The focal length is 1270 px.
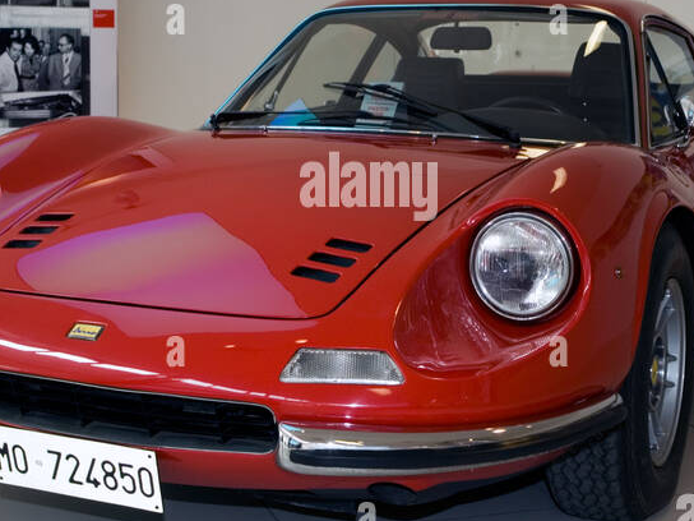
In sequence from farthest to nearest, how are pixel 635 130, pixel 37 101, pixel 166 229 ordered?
pixel 37 101, pixel 635 130, pixel 166 229

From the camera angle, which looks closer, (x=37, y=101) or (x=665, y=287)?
(x=665, y=287)

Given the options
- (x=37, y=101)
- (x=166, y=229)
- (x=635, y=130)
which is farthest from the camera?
(x=37, y=101)

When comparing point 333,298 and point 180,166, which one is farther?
point 180,166

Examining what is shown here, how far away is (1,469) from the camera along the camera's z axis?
2.18 metres

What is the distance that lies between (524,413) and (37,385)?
0.82 meters

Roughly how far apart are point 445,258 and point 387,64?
3.75 feet

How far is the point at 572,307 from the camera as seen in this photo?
7.06 feet

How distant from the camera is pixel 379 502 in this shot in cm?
212

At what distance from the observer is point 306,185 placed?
2.53 m

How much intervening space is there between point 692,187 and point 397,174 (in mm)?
730

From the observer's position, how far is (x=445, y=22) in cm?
326

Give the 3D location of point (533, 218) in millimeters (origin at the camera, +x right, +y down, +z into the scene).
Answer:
(328, -73, 2215)

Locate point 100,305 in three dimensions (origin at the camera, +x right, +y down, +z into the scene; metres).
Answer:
(-0.43, 0.08, 2.20)

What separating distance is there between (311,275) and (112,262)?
0.38 metres

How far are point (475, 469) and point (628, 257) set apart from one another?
531 millimetres

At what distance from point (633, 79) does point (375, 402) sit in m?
1.35

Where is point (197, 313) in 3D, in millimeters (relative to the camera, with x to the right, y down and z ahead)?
(-253, 89, 2143)

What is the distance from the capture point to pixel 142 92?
327 inches

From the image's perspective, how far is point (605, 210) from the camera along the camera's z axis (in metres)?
2.31

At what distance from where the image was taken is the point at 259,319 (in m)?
2.11

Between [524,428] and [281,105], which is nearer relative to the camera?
[524,428]

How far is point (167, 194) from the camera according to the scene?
2.56 metres
